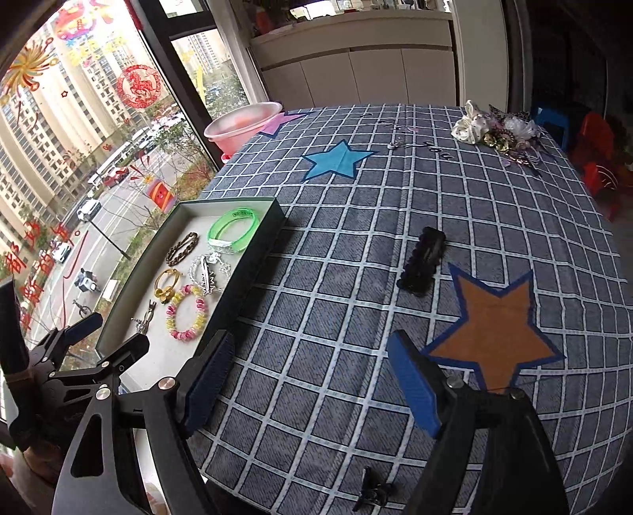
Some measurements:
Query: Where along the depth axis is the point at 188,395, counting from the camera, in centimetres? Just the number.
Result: 7
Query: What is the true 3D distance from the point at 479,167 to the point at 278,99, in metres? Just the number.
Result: 1.42
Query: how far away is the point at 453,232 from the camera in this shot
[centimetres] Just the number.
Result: 24
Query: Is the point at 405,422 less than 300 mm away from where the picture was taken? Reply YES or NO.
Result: YES
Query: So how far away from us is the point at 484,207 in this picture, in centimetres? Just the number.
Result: 24
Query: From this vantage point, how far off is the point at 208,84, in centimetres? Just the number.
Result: 100
